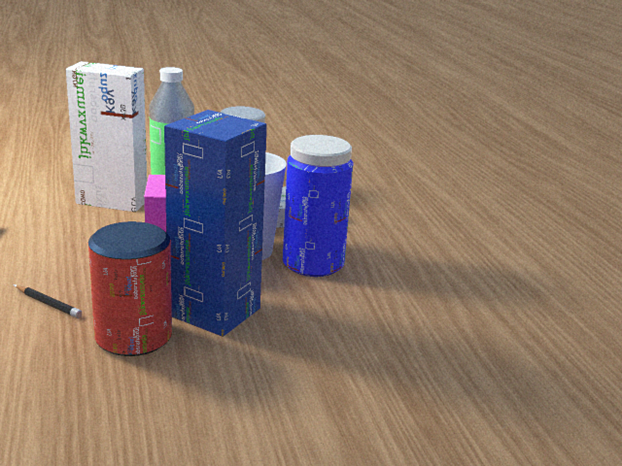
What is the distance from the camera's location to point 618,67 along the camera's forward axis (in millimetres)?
2020

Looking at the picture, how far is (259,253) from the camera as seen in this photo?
0.807 meters

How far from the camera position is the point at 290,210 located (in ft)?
2.915

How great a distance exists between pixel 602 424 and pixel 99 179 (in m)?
0.673

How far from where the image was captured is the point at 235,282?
0.780m

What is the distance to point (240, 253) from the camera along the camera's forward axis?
77.4cm

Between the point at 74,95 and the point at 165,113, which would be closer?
the point at 74,95

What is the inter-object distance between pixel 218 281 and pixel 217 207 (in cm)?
7.7

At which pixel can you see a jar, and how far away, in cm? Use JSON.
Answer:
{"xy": [317, 205], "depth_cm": 86.8}

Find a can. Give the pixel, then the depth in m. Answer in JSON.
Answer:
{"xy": [130, 287], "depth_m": 0.713}

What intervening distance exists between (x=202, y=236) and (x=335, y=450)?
239 mm

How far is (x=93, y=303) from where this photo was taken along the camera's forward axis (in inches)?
29.12

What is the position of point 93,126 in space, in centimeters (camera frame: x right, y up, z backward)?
(-27.5, 13.5, -100.5)

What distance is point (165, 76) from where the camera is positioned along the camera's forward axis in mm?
1068

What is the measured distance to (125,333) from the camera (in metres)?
0.733

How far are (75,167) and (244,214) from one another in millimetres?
373

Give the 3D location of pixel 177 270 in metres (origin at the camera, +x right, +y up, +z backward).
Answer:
(-0.133, -0.037, -0.787)

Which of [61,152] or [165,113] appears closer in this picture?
[165,113]

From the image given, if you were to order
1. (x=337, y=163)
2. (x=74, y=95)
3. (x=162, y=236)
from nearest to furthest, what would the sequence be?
(x=162, y=236) → (x=337, y=163) → (x=74, y=95)
